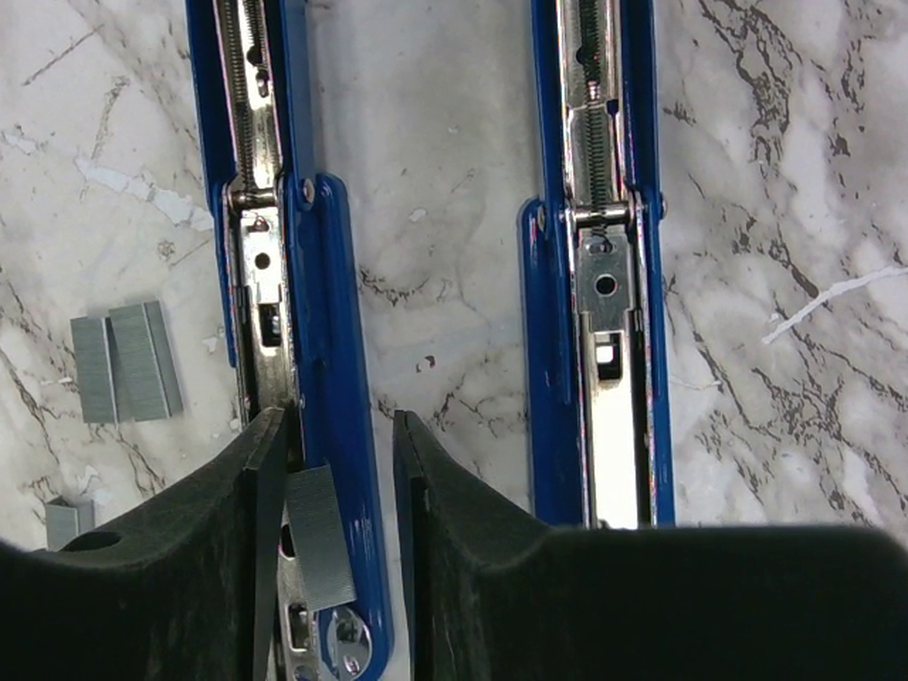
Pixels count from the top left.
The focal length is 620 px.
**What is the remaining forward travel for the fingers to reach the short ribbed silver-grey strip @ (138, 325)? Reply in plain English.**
For the fingertips to be even with the short ribbed silver-grey strip @ (138, 325), the arm must advance 39 millimetres.

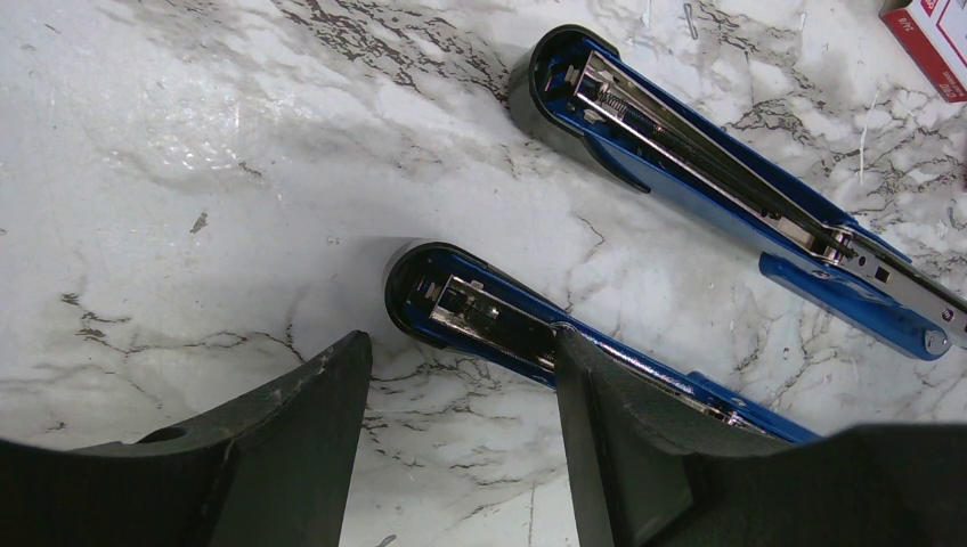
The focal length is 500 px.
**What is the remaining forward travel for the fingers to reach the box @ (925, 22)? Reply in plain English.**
For the fingertips to be even with the box @ (925, 22), the arm must advance 129 millimetres.

